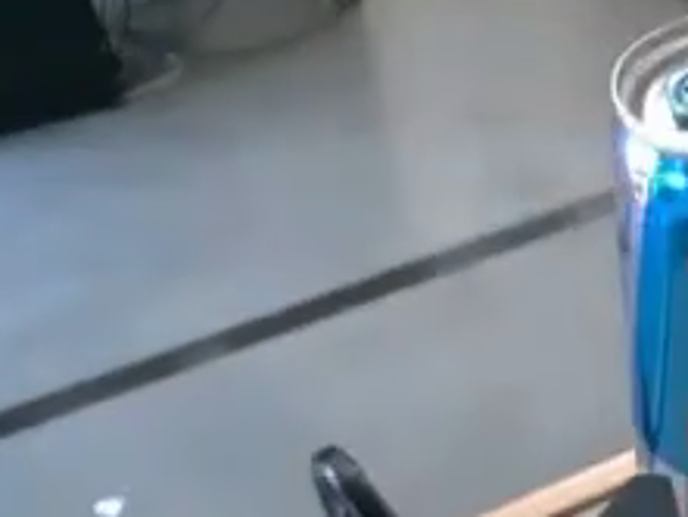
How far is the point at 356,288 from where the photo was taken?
191.9cm

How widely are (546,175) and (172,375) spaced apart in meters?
0.831

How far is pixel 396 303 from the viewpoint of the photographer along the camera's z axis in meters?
1.855

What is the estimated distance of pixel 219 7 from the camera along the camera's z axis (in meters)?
3.149

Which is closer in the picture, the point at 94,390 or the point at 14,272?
the point at 94,390

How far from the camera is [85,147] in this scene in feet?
8.537

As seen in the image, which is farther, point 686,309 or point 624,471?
point 624,471

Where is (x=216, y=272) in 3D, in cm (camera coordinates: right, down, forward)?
(-23.2, 3.1, 207.0)

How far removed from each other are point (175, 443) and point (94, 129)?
1.184 metres

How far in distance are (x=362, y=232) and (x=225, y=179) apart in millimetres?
414

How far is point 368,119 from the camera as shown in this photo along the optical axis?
2439 mm

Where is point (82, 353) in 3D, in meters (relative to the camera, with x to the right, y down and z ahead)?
(-0.449, 0.175, 1.952)

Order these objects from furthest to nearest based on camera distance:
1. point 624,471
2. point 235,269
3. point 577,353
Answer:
point 235,269, point 577,353, point 624,471

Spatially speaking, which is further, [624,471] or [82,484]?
[82,484]

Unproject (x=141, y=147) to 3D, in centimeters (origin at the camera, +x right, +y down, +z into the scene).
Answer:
(-44.6, -24.9, 254.6)

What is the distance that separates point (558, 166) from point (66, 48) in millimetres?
1271

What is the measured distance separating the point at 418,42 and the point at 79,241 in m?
1.006

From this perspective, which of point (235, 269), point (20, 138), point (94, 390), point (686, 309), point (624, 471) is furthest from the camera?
point (20, 138)

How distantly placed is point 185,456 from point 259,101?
1178 millimetres

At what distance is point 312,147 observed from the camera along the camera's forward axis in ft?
7.819

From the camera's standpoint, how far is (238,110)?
2.599 metres

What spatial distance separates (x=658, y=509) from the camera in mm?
89

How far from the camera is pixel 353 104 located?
251.2cm
